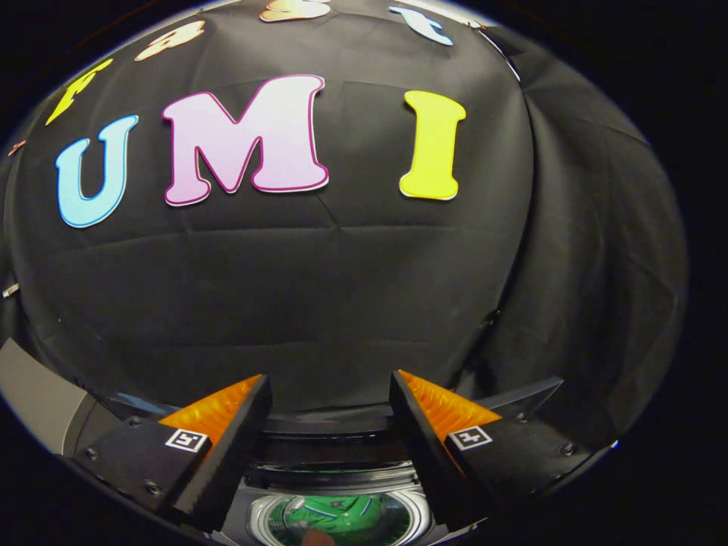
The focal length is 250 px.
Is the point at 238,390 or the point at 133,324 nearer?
the point at 238,390

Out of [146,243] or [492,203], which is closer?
[146,243]

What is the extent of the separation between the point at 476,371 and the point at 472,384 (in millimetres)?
73

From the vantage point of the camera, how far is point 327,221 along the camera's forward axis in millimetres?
480

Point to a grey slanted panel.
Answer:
[39, 399]

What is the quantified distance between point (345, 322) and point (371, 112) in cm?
54.5

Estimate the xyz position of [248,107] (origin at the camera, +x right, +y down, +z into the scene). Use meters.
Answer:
(-0.208, -0.381, 0.340)

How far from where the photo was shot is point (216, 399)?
96 millimetres

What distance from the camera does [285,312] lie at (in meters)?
0.542

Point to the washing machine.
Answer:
(335, 484)

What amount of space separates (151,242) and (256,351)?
16.18 inches

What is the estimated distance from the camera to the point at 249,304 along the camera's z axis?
0.515 metres

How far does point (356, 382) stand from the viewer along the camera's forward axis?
0.690m

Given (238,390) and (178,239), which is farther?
(178,239)

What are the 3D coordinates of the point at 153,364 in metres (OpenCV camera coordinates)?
(-0.645, 0.325, 0.512)

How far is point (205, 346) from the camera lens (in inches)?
20.87

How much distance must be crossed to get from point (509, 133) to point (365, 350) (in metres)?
0.782

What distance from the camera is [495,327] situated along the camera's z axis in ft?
2.257

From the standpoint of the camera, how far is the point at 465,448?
58mm
